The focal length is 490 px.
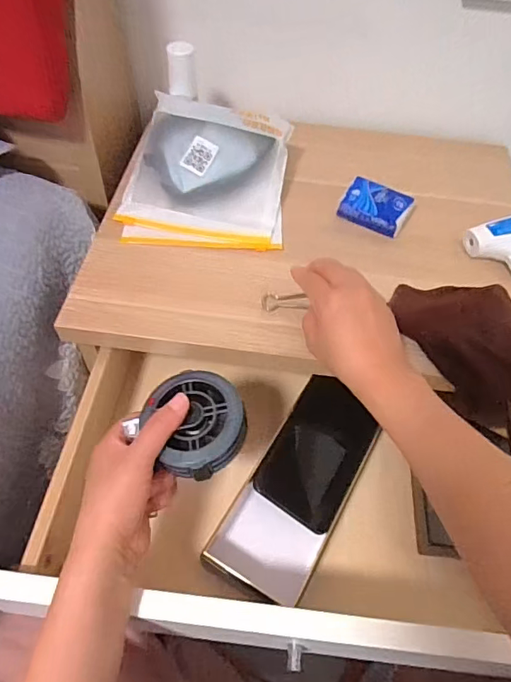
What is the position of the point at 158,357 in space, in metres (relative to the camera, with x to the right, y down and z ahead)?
(-0.116, 0.020, 0.583)

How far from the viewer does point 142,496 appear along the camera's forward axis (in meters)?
0.350

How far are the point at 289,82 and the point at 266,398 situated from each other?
444 millimetres

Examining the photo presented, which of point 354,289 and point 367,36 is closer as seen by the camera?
point 354,289

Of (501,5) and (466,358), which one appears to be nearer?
(466,358)

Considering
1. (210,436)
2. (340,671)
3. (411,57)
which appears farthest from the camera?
(340,671)

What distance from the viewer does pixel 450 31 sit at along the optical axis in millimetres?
573

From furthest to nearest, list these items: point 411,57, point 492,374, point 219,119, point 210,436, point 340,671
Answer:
point 340,671 > point 411,57 > point 219,119 > point 492,374 > point 210,436

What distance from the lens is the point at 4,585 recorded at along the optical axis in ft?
1.260

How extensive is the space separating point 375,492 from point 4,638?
36.6 cm

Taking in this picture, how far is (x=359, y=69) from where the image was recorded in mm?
645

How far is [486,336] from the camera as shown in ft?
1.395

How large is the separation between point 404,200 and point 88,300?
0.363 metres

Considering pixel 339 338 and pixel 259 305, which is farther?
pixel 259 305

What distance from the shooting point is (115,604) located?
1.063 ft

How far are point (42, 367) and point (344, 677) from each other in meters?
0.614

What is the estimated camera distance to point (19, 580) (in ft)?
1.294

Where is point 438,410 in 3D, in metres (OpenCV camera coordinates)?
(0.131, 0.050, 0.347)

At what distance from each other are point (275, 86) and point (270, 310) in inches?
15.19

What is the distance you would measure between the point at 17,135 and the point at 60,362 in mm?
274

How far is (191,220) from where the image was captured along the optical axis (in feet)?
1.811

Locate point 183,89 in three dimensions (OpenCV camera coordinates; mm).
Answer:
(-82, -288, 560)

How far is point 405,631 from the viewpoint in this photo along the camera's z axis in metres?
0.356
